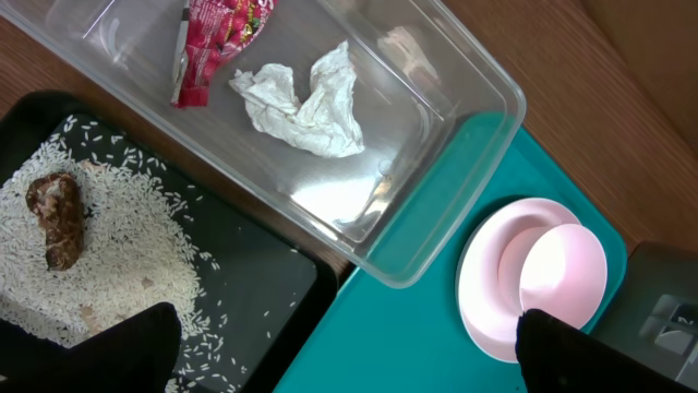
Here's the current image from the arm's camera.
> What depth does the camera see the red wrapper at (x=218, y=32) at?
A) 27.6 cm B) 15.1 cm C) 92.7 cm D) 50.6 cm
A
> What's the camera depth reading for the point at (x=228, y=347)?
A) 32.2 cm B) 59.7 cm
A
> Find the distance between the white napkin at (x=317, y=124) and the camera.
A) 14.3 cm B) 30.0 cm C) 131.6 cm D) 62.8 cm
B
> What's the distance from my viewpoint to the black tray at (x=273, y=285)?
A) 33.0 cm B) 15.1 cm
A
> Nearer to camera: the point at (x=503, y=313), or the point at (x=579, y=343)?
A) the point at (x=579, y=343) B) the point at (x=503, y=313)
A
> From the camera, how far is the point at (x=480, y=228)?
A) 116.2 cm B) 37.0 cm C) 20.9 cm D) 65.6 cm
B
